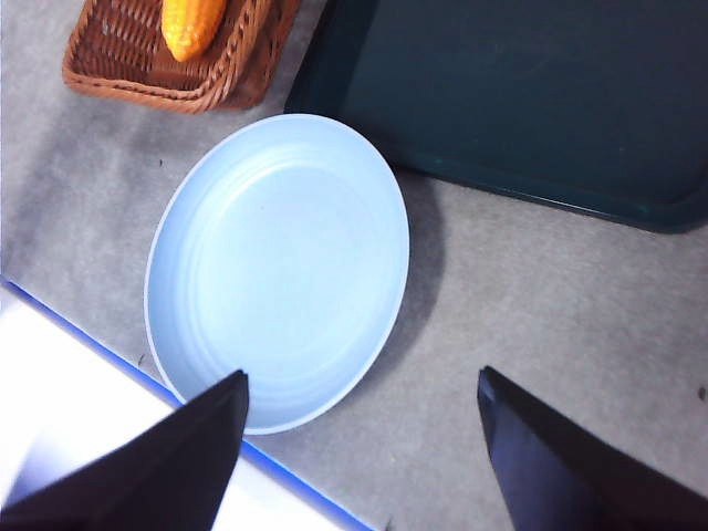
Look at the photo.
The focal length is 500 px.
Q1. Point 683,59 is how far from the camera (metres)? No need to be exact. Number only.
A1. 0.25

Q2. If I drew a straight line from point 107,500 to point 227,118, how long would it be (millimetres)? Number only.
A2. 362

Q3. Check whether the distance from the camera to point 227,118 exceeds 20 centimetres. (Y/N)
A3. Y.

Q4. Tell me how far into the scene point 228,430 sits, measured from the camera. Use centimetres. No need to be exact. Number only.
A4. 10

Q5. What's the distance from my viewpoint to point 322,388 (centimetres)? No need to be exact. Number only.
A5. 28

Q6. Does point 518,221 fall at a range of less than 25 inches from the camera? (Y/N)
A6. Y.

